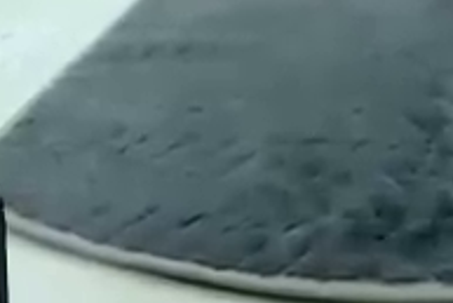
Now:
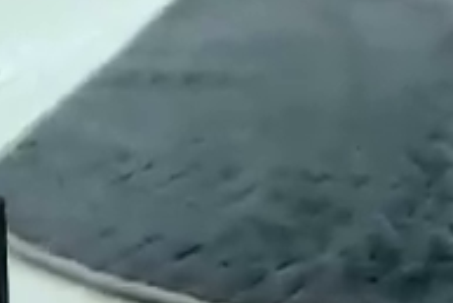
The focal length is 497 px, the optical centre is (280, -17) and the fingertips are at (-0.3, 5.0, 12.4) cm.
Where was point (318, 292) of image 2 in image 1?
[324, 253]
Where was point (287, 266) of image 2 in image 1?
[293, 229]
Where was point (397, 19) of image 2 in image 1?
out of view
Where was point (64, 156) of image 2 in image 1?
[61, 132]
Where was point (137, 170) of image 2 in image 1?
[132, 143]
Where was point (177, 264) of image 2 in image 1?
[181, 232]
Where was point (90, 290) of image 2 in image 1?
[93, 262]
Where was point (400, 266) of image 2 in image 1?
[405, 224]
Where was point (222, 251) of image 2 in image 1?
[225, 218]
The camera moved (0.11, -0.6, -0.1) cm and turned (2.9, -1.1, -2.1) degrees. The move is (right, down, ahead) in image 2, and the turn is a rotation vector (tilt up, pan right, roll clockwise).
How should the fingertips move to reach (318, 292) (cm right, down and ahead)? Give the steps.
In image 1: (324, 253)
Lens distortion: too large to triangulate
Depth by eye ≈ 14.3 cm
Right of the camera ≈ 1.2 cm
Down from the camera ≈ 10.3 cm
Offset = (right, down, depth) - fingertips = (1.2, 10.3, 14.3) - (-0.3, 5.0, 12.4) = (1.5, 5.3, 1.9) cm
Would closing now pinch that exact spot? no
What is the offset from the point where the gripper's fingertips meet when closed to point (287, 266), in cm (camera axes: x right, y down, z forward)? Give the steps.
In image 1: (293, 229)
Lens distortion: too large to triangulate
Depth by eye ≈ 15.6 cm
Right of the camera ≈ 0.2 cm
Down from the camera ≈ 10.0 cm
Offset = (right, down, depth) - fingertips = (0.2, 10.0, 15.6) - (-0.3, 5.0, 12.4) = (0.5, 5.0, 3.2) cm
Would closing now pinch that exact spot? no
